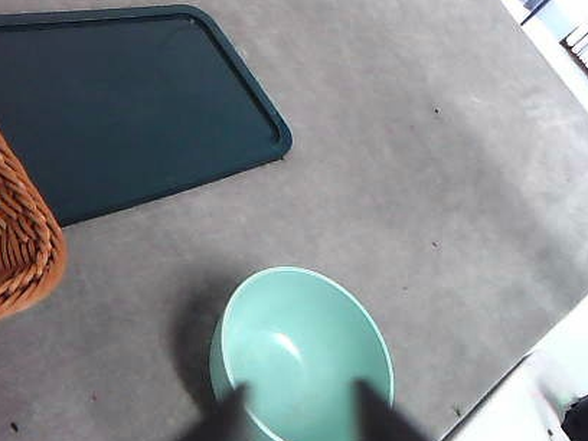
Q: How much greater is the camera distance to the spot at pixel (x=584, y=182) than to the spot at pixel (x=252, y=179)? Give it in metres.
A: 0.323
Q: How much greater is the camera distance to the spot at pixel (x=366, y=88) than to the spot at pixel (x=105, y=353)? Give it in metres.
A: 0.306
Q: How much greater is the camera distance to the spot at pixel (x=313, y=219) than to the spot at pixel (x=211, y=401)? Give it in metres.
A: 0.137
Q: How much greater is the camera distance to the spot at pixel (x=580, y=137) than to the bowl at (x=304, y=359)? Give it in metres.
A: 0.474
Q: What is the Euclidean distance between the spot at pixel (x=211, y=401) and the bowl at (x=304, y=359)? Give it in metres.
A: 0.072
